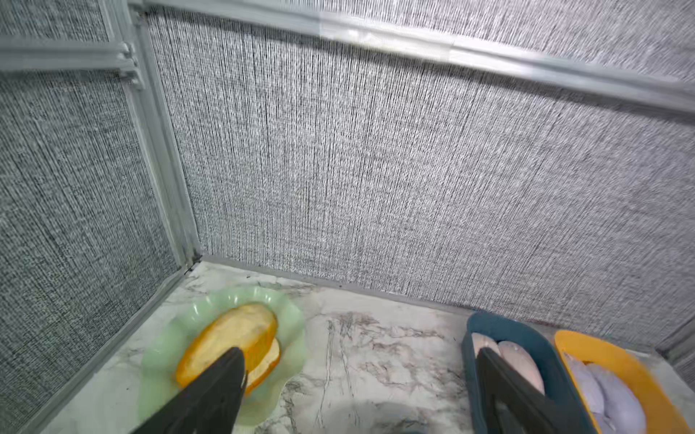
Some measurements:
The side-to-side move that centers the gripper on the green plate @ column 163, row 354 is twenty-eight centimetres to the left.
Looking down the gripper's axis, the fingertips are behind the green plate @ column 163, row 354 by seventeen centimetres.
